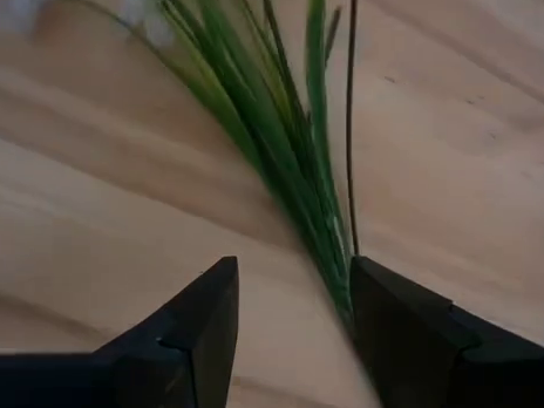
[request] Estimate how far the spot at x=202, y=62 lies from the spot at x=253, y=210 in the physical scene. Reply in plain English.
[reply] approx 60 millimeters
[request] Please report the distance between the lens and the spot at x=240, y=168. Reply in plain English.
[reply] Approximately 150 millimeters.
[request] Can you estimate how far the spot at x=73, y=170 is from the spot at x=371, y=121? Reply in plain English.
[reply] 121 millimeters or so.
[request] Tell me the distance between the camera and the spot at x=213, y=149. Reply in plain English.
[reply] It's 147 millimeters away.
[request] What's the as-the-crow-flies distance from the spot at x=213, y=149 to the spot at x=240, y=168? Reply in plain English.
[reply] It's about 13 millimeters.
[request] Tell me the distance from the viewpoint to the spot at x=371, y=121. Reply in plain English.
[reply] It's 167 millimeters away.
